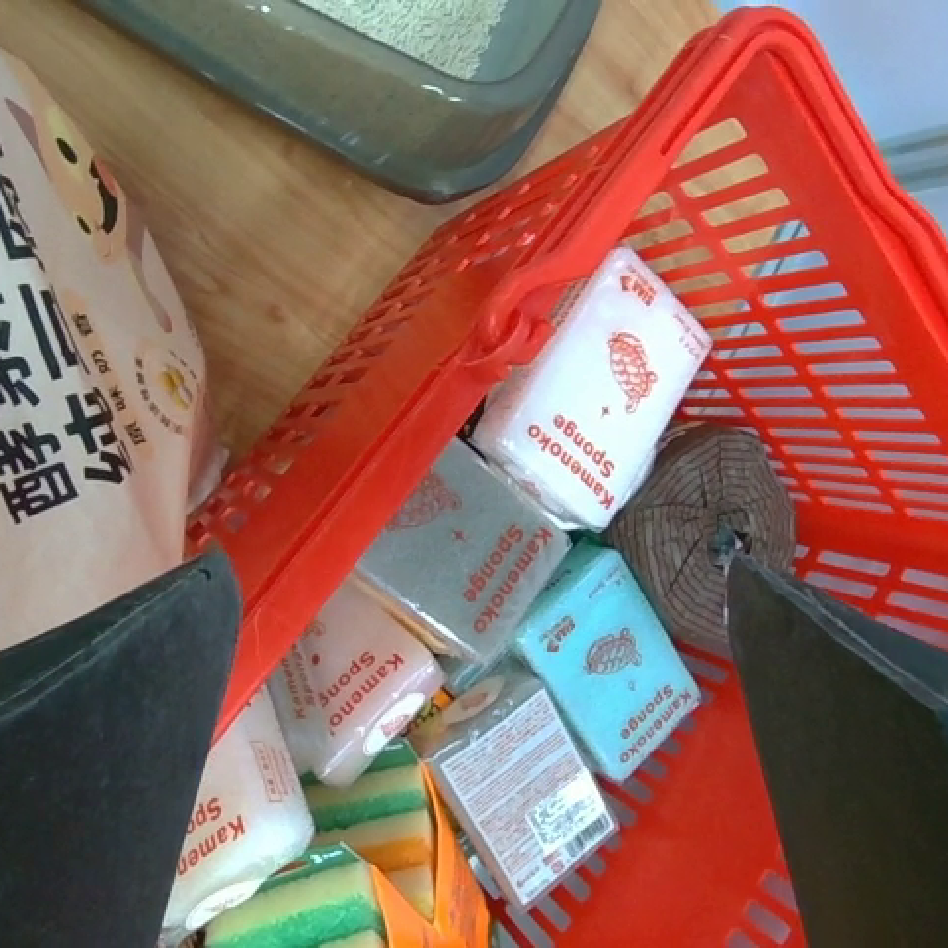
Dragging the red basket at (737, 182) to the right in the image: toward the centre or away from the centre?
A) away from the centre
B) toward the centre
A
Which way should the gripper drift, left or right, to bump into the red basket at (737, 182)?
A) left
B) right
B
